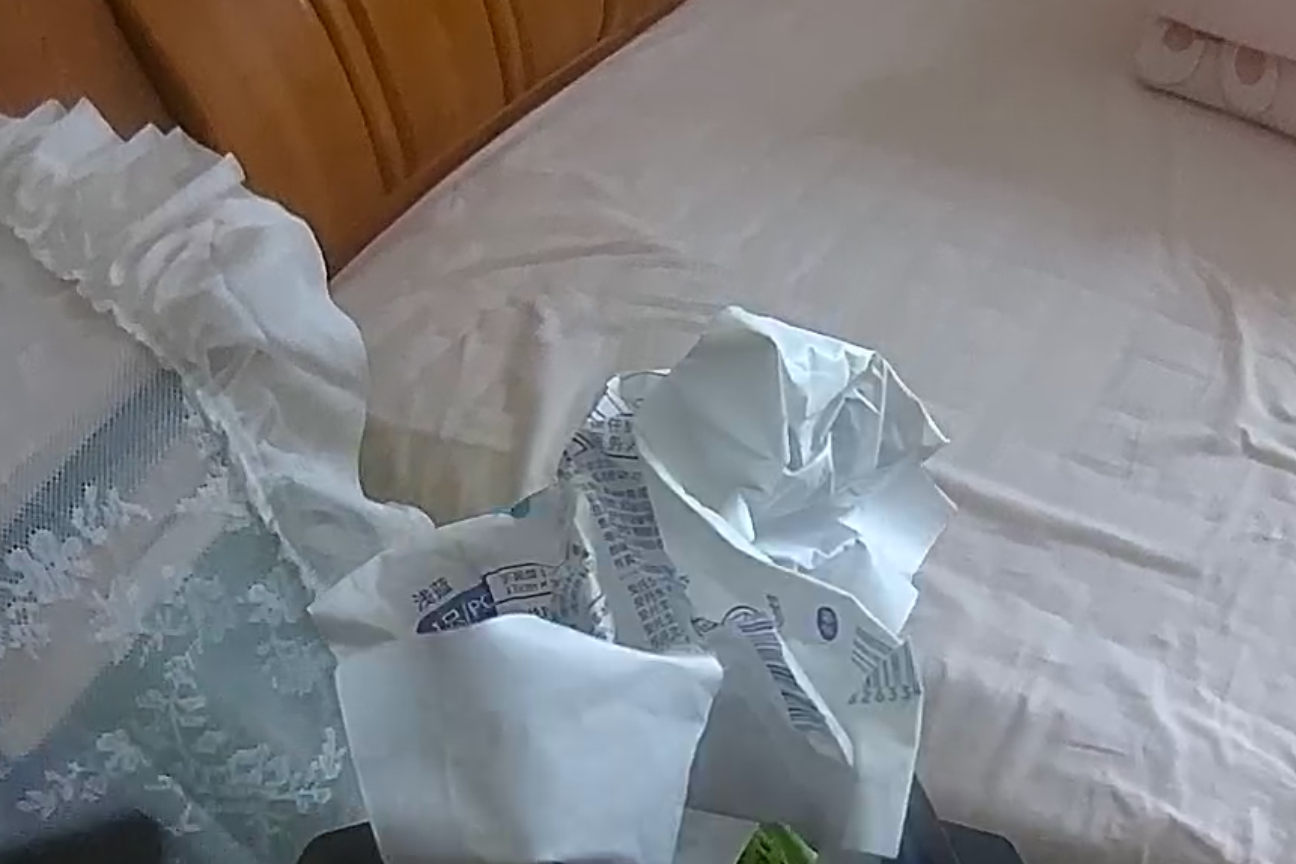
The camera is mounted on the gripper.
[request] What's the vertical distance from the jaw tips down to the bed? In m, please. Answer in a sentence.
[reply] The drop is 0.391 meters.
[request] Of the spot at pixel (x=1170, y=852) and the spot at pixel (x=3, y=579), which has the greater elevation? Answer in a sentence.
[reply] The spot at pixel (x=3, y=579) is higher.
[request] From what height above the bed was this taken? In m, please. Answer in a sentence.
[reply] It's 0.517 meters up.
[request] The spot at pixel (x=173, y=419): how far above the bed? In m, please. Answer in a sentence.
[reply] Its height is 0.289 meters.
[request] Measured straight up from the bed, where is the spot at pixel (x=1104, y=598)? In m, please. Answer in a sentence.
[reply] It's 0.000 meters up.
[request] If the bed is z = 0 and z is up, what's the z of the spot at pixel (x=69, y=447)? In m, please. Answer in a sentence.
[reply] It's 0.305 meters up.
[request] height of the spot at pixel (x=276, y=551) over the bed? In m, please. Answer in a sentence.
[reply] Its height is 0.210 meters.
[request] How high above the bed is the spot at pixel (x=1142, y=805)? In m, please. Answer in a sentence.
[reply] Its height is 0.017 meters.
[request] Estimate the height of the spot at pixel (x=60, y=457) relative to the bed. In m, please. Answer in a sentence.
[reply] It's 0.305 meters up.
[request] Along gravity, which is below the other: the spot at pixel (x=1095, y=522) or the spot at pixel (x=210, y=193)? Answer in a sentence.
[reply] It's the spot at pixel (x=1095, y=522).
